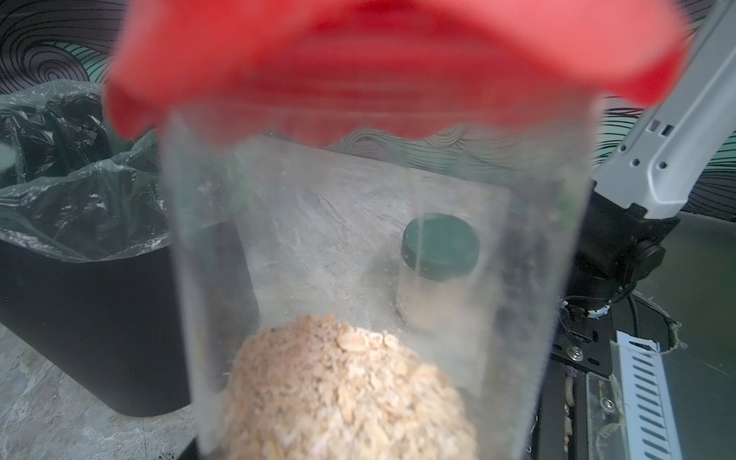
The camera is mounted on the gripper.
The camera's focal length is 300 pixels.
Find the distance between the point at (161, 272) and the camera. 20.9 centimeters
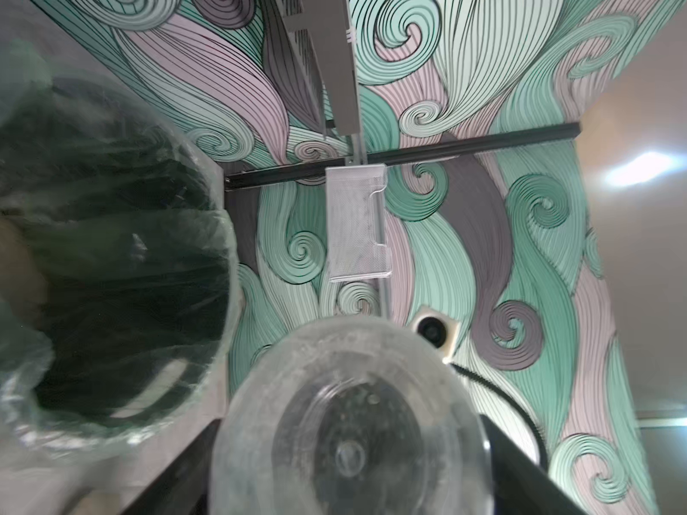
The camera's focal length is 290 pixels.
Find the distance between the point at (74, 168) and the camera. 23.4 centimeters
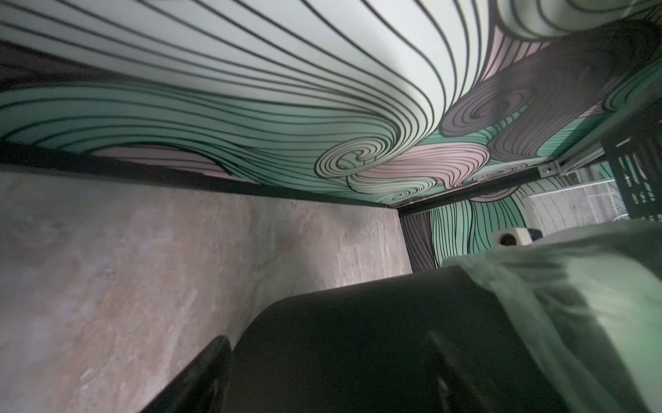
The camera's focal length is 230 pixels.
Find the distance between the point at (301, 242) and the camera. 28.3 centimeters
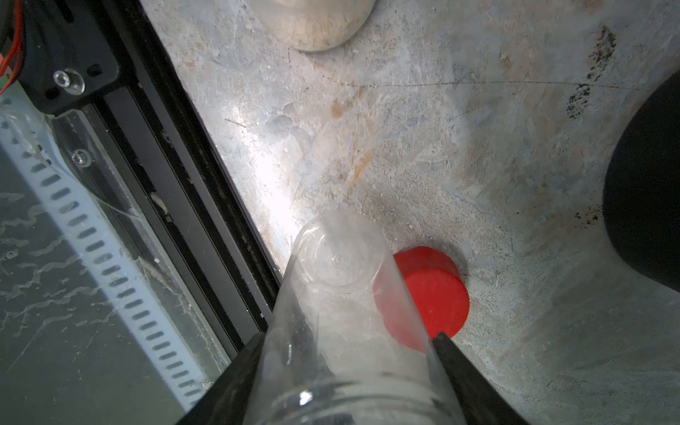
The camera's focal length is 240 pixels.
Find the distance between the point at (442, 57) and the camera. 17.2 centimeters
